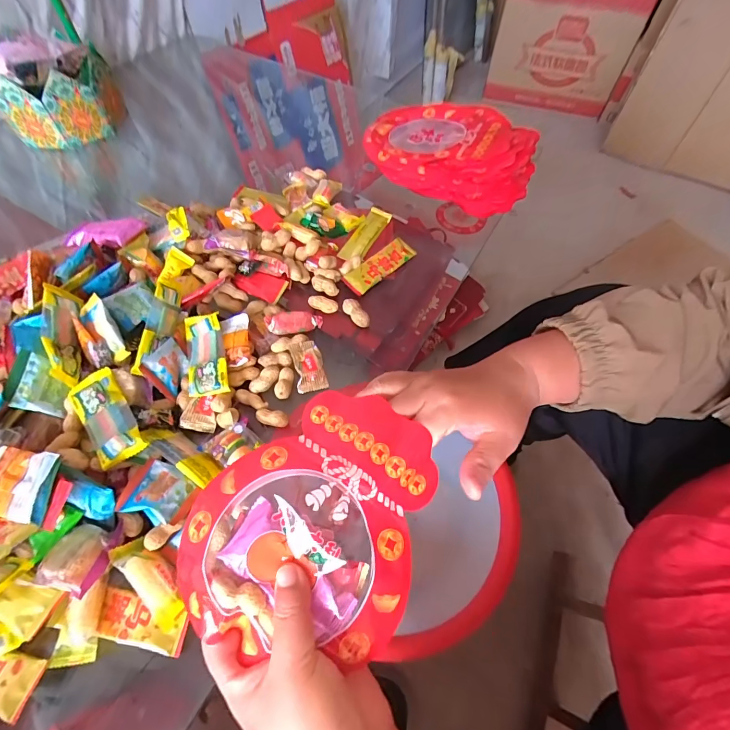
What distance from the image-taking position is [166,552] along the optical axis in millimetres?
304

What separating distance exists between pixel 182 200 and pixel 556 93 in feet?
4.02

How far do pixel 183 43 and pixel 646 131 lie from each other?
130.2 centimetres

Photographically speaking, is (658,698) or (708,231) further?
(708,231)

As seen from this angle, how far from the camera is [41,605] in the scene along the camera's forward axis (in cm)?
27.5

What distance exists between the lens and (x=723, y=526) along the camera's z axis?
259 mm

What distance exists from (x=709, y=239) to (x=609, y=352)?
1.24m

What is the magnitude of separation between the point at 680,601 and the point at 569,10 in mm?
1354

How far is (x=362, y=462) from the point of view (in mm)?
263

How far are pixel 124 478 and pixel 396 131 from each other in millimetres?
560

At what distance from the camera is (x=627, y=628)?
1.059 feet

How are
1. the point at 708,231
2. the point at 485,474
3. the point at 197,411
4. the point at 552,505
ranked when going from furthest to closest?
the point at 708,231 → the point at 552,505 → the point at 197,411 → the point at 485,474

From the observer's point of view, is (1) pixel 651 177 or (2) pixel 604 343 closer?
(2) pixel 604 343

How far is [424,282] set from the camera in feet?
3.11

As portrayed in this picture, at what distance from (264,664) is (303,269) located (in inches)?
14.88

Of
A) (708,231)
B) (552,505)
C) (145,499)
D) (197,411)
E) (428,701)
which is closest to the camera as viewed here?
(145,499)

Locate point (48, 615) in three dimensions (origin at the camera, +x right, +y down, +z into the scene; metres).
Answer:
(-0.230, 0.182, 0.276)

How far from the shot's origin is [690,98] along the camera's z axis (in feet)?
3.50

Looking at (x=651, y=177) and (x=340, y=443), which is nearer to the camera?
(x=340, y=443)

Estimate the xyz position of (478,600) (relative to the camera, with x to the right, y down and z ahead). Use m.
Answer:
(0.140, 0.289, 0.466)

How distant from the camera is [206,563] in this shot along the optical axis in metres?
0.24

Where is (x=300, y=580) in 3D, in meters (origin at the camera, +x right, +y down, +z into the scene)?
(-0.040, 0.134, 0.238)

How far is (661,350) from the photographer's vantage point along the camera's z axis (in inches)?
11.81
